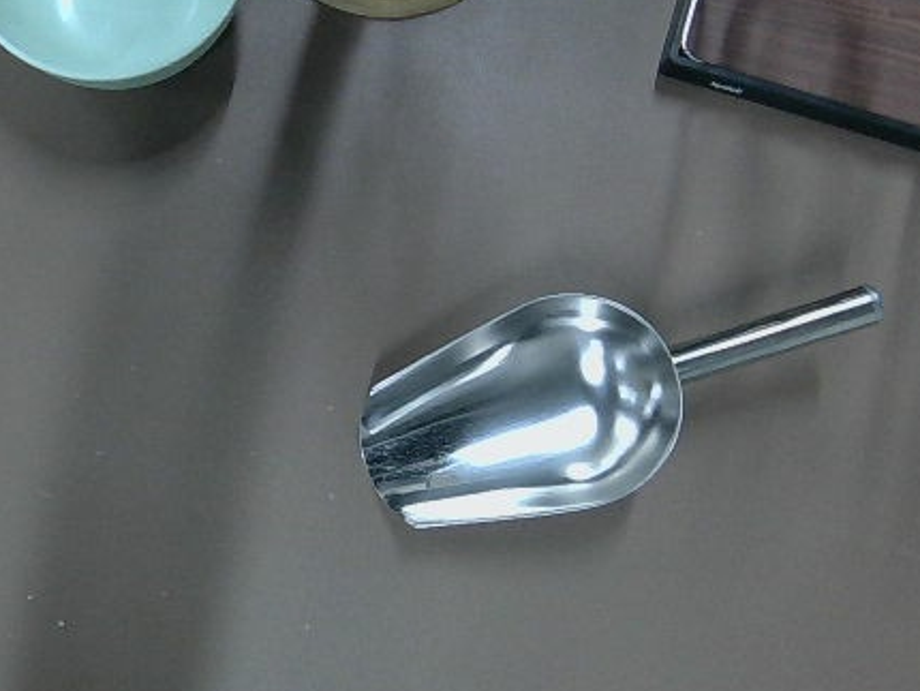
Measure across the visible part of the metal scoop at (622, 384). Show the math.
Actual size ~ 8.4 cm
Endpoints: (612, 303), (635, 488)
Apparent size = sqrt((635 - 612)**2 + (488 - 303)**2) = 186 px
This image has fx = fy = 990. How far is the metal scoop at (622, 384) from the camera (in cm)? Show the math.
Distance = focal length * actual size / apparent size = 990 * 8.4 / 186 = 44.7 cm
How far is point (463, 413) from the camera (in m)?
0.467
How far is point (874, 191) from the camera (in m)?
0.497
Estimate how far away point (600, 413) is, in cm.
46.2
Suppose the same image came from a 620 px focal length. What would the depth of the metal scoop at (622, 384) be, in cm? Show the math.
Distance = focal length * actual size / apparent size = 620 * 8.4 / 186 = 28.0 cm
